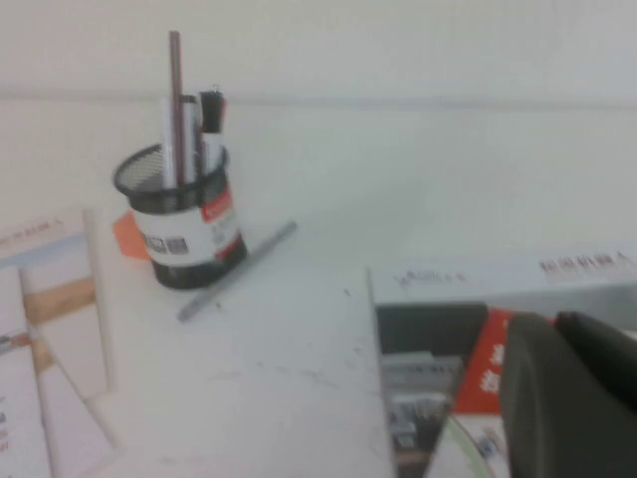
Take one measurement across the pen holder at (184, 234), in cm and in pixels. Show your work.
True size: about 7.9 cm
Edge pixels: (137, 224), (232, 205)
Size in pixels = sqrt((232 - 137)^2 + (224 - 205)^2) = 97 px
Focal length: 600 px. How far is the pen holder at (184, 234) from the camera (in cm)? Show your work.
Distance = focal length * true size / size in pixels = 600 * 7.9 / 97 = 48.9 cm
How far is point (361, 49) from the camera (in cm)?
75.6
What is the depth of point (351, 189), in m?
0.617
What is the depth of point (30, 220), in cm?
65.3
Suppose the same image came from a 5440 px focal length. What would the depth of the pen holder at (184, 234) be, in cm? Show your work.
Distance = focal length * true size / size in pixels = 5440 * 7.9 / 97 = 443.1 cm
